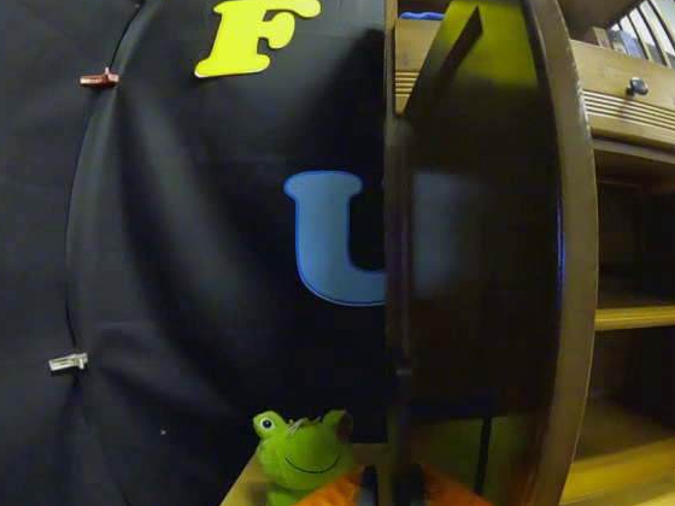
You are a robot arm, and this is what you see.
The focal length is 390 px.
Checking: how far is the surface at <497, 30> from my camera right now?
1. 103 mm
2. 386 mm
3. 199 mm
1
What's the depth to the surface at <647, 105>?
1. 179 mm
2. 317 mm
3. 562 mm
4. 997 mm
2
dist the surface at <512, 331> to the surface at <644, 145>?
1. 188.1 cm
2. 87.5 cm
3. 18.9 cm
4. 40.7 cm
4
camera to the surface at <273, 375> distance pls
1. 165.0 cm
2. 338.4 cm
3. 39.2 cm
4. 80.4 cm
4
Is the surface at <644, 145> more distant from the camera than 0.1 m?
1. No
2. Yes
2
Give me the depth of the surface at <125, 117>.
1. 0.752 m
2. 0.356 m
1
